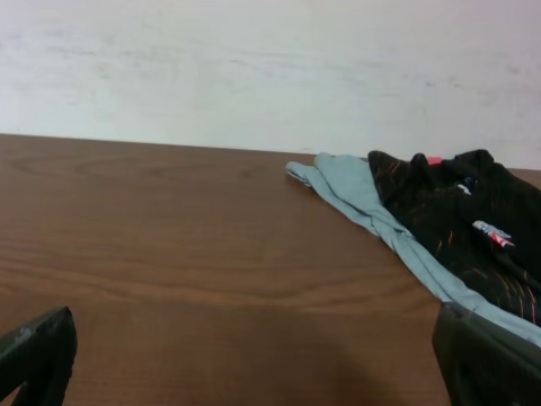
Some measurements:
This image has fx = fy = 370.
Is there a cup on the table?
No, there is no cup on the table.
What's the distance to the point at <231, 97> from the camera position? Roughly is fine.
573 mm
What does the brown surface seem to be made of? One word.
Wood
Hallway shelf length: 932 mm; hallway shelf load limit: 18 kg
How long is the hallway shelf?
The hallway shelf is 932 mm long.
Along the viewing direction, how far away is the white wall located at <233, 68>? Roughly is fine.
552 mm
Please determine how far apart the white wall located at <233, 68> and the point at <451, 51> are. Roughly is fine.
327 mm
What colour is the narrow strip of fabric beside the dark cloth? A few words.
Pale grey-blue
